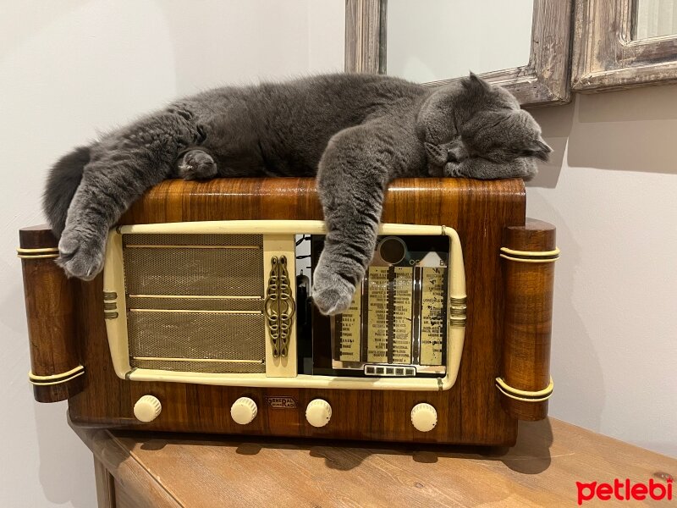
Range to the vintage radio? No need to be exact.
25 inches
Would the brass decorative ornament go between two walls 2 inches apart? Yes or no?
yes
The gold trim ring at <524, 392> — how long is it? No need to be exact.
2 inches
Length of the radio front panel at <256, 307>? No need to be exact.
14 inches
